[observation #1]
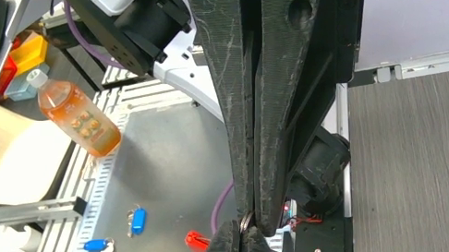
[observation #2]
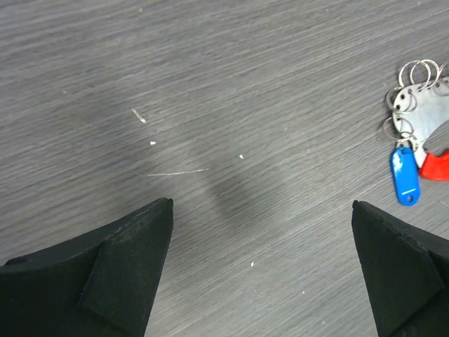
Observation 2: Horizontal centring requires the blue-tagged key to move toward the left.
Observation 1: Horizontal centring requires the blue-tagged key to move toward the right.
